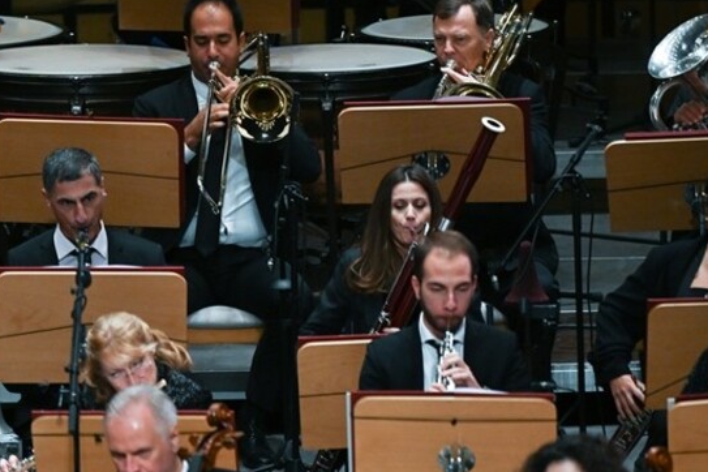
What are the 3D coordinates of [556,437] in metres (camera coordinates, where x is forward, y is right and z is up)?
(11.57, 0.45, -0.45)

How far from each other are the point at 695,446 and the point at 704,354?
85cm

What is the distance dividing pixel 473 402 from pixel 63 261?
2.35m

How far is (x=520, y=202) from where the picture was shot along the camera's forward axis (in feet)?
47.3

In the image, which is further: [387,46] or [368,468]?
[387,46]

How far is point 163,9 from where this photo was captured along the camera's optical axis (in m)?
15.1

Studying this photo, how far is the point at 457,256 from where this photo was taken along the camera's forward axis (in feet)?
40.9

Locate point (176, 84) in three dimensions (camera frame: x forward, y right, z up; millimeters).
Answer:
(14938, -513, 440)

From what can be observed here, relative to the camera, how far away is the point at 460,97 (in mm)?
14206

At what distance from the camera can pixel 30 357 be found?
12805 millimetres

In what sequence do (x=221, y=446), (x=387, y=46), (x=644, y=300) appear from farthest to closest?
(x=387, y=46) > (x=644, y=300) > (x=221, y=446)

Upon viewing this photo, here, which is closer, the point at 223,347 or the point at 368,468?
the point at 368,468

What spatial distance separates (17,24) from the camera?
16978 mm

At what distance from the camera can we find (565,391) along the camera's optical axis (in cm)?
1454

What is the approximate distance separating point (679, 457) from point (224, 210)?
320 centimetres

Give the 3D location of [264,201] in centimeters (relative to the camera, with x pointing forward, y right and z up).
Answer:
(1486, -26, 10)

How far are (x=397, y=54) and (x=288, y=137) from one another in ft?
5.25

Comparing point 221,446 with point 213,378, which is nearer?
point 221,446

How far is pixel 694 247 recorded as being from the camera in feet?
45.0

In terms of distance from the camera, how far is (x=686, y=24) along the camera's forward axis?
14338 mm

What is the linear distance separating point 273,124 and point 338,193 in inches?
57.0

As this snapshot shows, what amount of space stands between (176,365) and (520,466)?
124 cm

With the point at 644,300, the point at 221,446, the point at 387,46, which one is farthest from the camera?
the point at 387,46
